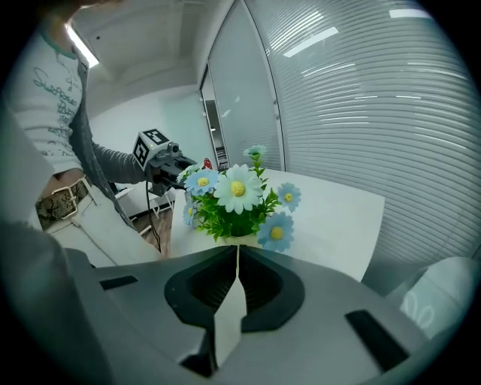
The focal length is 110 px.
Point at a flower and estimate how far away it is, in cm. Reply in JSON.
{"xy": [237, 192], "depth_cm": 8.5}
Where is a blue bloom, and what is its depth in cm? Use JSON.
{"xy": [289, 194], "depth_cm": 13.6}
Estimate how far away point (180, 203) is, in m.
0.479
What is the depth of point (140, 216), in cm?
214.8
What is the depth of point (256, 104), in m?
0.741
